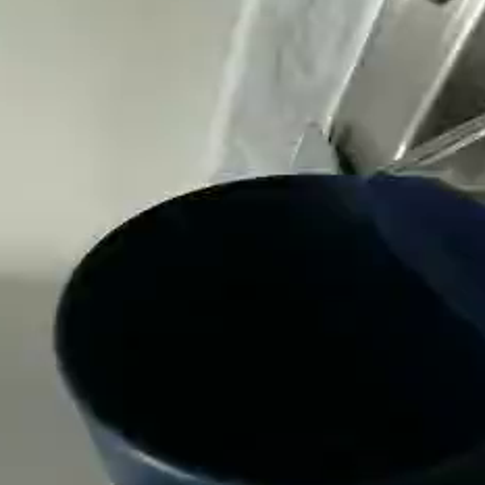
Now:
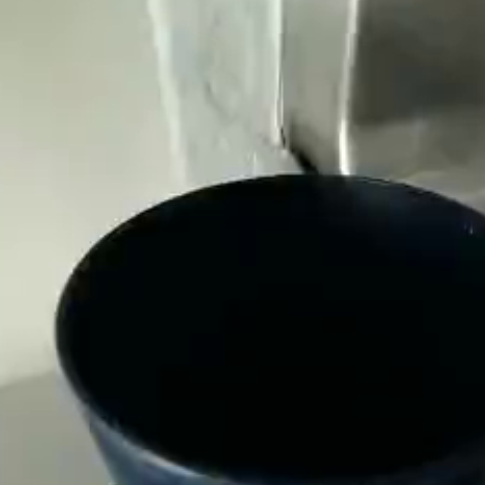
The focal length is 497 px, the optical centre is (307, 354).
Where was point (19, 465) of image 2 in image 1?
out of view
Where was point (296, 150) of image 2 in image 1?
[342, 149]
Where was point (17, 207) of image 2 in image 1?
[38, 100]
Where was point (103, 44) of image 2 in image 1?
out of view
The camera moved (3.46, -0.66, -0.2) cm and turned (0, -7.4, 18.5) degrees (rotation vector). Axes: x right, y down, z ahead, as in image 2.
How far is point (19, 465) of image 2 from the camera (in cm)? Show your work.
In image 1: out of view, so can't triangulate
Depth ≈ 45.3 cm
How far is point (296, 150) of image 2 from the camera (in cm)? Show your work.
In image 1: (342, 149)
Lens distortion: small
With the camera's turn undone = (342, 149) rotated by (0, 7.4, -18.5) degrees = (338, 136)
Shift in x = 338 - 296 = 42 px
Pixels from centre = 338 - 307 = 31 px
Depth = (focal length · move right - pixels from centre · move ahead) / shift = (497 · 3.46 - 31 · (-0.2)) / 42 = (1719.62 - (-6.2)) / 42 = 1725.82 / 42 = 41.1 cm
